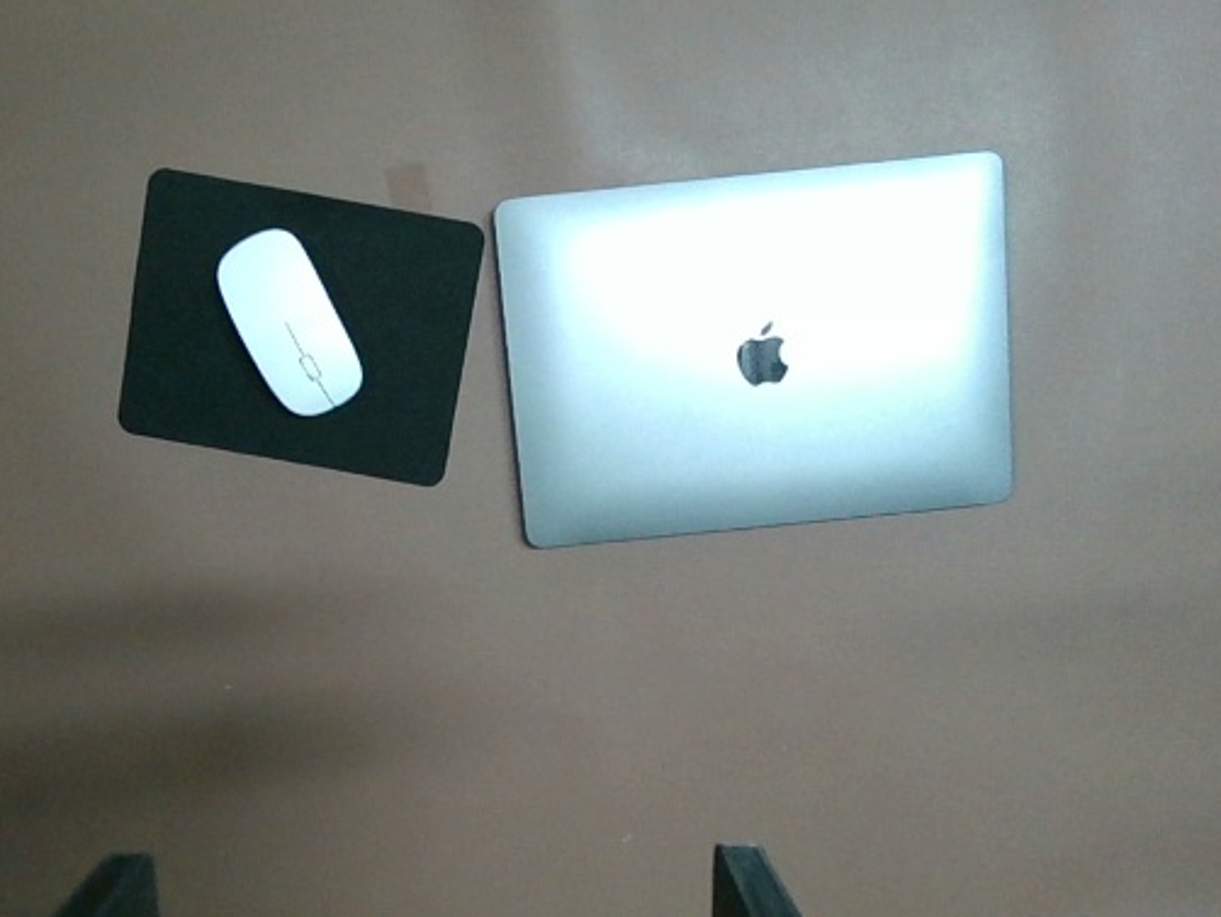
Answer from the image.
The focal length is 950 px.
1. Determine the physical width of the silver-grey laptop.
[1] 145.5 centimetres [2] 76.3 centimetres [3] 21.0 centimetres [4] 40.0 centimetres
3
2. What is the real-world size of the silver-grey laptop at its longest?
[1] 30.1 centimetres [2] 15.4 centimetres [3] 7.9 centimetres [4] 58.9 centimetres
1
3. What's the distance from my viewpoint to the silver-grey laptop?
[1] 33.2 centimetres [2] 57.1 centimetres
2
